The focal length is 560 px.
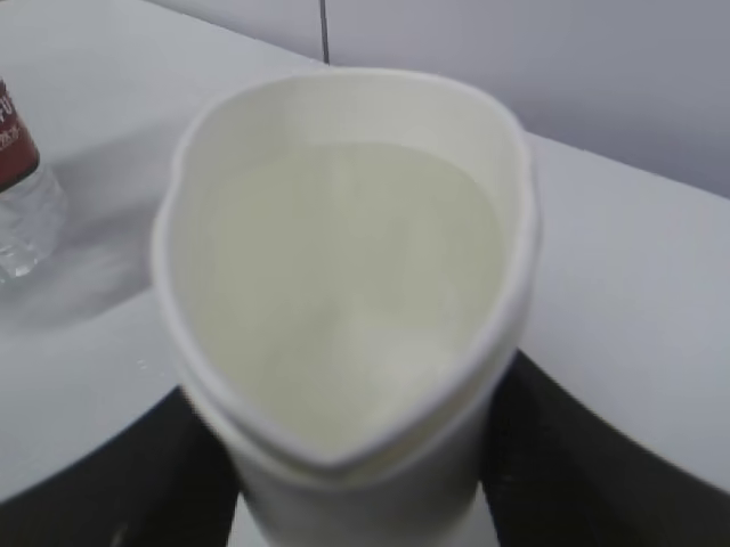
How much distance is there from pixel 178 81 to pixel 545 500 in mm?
413

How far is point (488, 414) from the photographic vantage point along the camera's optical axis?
0.104 meters

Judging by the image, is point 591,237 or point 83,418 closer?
point 83,418

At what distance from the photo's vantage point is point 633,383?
0.609 ft

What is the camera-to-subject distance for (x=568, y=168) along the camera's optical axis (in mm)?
294

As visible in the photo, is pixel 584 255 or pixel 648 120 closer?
pixel 584 255

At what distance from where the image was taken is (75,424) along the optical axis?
187 mm

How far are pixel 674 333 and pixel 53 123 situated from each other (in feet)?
1.243

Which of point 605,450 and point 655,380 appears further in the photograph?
point 655,380

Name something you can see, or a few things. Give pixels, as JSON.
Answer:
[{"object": "cup", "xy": [341, 298]}]

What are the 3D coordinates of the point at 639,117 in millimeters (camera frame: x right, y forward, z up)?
(155, 322, 77)

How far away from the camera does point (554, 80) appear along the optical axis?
344 millimetres

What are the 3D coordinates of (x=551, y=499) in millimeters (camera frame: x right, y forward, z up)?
(25, 76, -33)

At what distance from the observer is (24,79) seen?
43.3 cm

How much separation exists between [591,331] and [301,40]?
373 millimetres

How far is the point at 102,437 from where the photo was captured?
0.603 feet

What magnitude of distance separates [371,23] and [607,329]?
0.303 m

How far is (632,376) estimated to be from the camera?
188 millimetres
